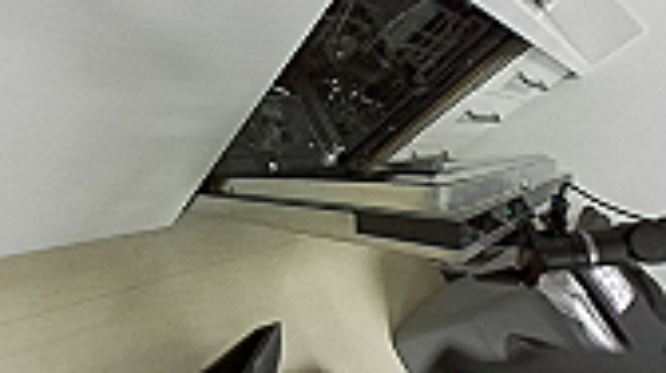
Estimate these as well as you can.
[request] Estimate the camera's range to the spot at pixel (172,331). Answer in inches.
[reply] Depth: 33.7 in.
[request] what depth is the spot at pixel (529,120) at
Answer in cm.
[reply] It's about 142.5 cm away.
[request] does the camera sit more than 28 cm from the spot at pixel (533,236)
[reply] Yep
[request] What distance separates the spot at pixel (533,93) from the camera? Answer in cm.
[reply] I'd say 133.7 cm.
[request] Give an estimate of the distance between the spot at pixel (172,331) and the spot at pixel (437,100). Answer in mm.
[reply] Roughly 928 mm.
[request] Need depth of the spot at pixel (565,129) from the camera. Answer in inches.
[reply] About 49.7 in from the camera.
